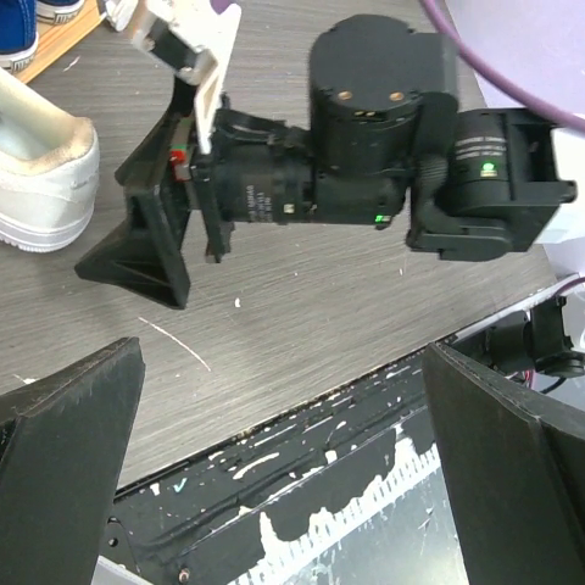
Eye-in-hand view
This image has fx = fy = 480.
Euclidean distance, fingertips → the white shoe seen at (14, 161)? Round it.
27 centimeters.
